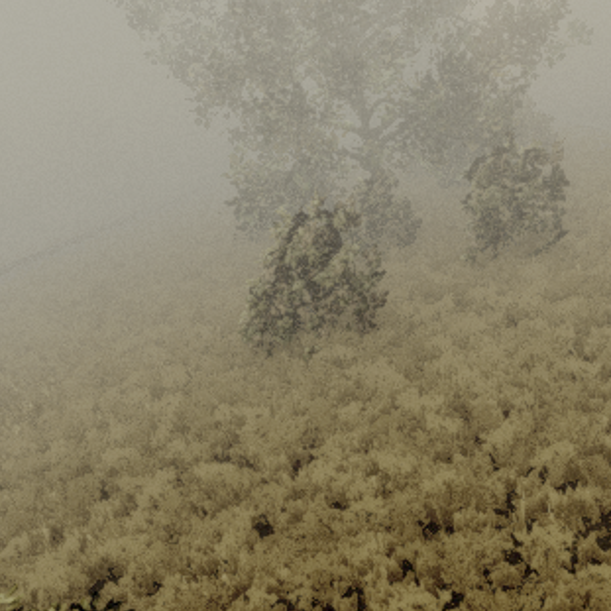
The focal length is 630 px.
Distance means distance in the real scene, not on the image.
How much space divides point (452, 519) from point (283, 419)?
4.25 meters

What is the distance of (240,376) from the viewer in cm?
1240

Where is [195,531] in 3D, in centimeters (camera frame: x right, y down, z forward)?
(-145, 302, 815)

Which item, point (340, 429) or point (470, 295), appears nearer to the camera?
point (340, 429)

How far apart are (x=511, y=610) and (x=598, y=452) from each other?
309 centimetres

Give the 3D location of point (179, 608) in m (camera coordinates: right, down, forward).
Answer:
(-1.38, 3.34, 6.70)

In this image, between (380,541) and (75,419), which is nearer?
(380,541)

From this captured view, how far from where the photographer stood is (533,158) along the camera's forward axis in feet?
52.9

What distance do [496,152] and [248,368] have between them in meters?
8.68

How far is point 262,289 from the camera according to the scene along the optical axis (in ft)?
45.1

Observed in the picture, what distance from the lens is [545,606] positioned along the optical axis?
17.7 feet

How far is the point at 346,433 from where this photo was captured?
976 centimetres

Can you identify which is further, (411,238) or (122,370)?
(411,238)

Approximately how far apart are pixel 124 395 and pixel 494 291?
874 cm

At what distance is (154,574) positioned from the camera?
7607 millimetres

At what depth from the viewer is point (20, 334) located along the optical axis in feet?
75.9

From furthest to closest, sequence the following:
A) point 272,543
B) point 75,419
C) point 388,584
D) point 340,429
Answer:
point 75,419 > point 340,429 > point 272,543 > point 388,584

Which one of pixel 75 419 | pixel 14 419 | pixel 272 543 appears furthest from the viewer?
pixel 14 419

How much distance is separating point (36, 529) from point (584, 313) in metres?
10.1

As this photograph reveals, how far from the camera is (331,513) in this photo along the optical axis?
292 inches

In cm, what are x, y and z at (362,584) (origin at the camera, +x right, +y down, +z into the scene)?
(63, 306, 659)
